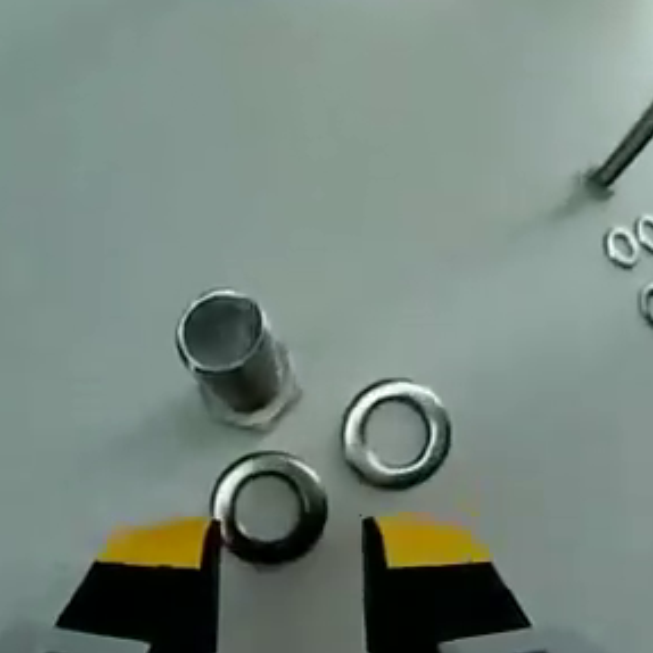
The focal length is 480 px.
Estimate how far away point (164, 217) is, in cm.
17.4
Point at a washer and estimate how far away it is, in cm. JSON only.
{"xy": [397, 390], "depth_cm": 15.1}
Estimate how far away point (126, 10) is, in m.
0.218
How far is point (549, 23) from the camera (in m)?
0.216
